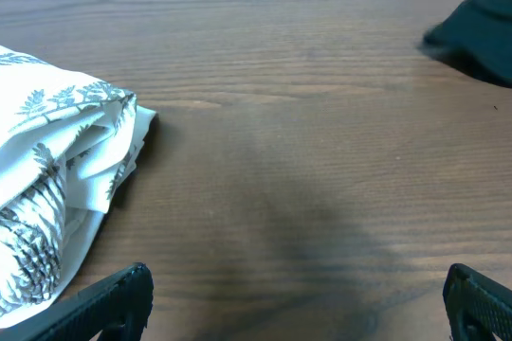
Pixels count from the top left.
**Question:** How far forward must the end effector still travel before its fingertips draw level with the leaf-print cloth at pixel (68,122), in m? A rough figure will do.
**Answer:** Close to 0.08 metres.

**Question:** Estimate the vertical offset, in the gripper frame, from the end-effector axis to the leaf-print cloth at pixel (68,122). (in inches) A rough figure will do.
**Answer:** The up/down offset of the leaf-print cloth at pixel (68,122) from the tool axis, in the gripper frame, is 1 inch up.

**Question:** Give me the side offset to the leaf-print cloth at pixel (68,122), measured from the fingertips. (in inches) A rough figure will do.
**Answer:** 5 inches left to line up with the leaf-print cloth at pixel (68,122).

